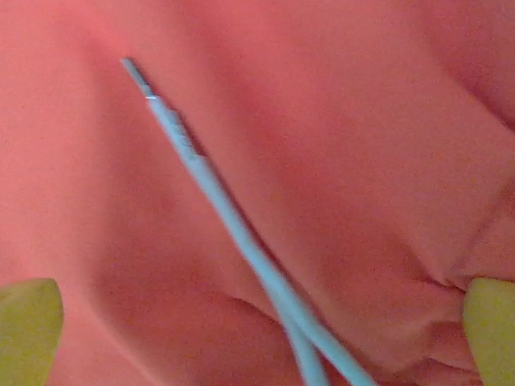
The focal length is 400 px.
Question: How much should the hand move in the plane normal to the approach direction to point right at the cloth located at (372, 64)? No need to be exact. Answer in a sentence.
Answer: The in-plane displacement from the gripper axis to the cloth located at (372, 64) amounts to 2 centimetres right and 5 centimetres up.

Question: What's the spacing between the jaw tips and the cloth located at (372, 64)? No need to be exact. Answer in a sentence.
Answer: The distance from the fingertips to the cloth located at (372, 64) is 6 centimetres.

